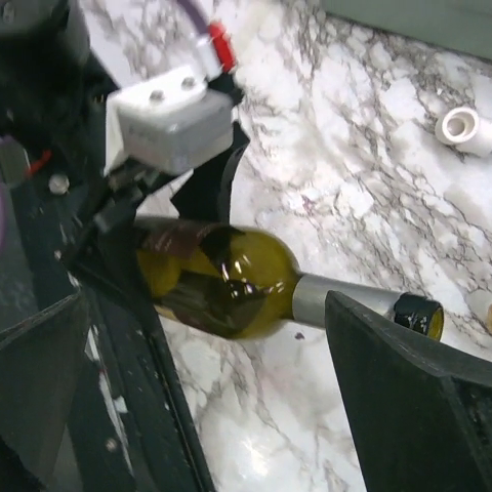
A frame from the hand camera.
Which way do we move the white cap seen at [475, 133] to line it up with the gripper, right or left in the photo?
left

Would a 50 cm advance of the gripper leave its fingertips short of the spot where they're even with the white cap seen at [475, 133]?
no

